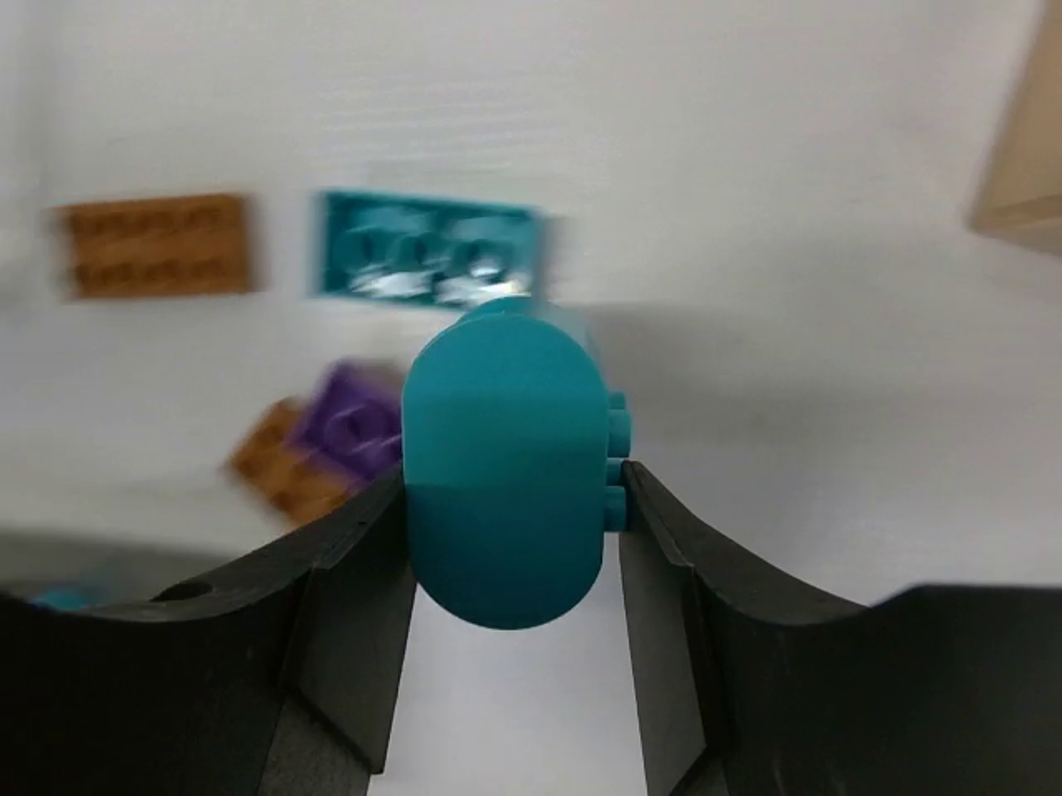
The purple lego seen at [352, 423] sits 8.0in from the camera.
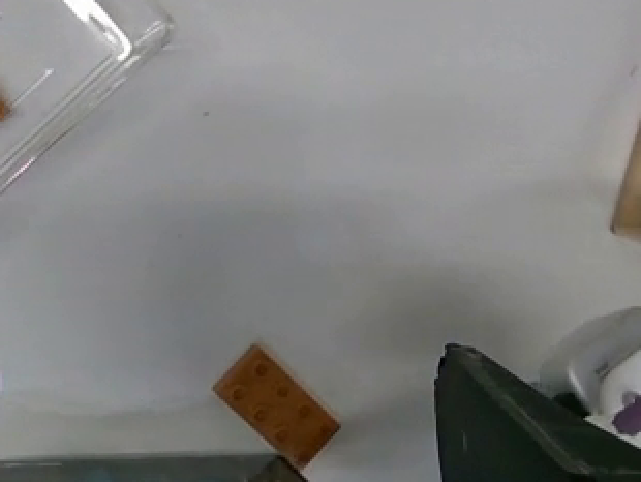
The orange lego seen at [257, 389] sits 15.7in from the camera.
